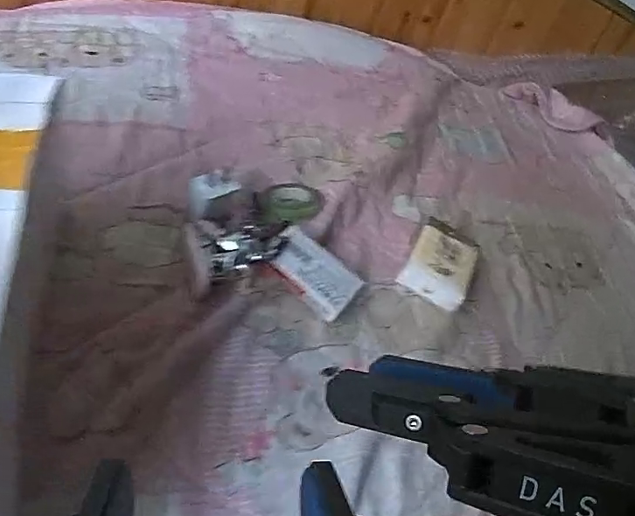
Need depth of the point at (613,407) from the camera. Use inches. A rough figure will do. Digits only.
7
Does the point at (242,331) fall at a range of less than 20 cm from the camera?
no
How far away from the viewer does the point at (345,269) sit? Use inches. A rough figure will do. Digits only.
16
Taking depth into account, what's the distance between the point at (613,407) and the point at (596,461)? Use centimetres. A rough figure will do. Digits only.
6
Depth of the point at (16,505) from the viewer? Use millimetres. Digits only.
231
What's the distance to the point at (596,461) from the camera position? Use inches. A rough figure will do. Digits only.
5
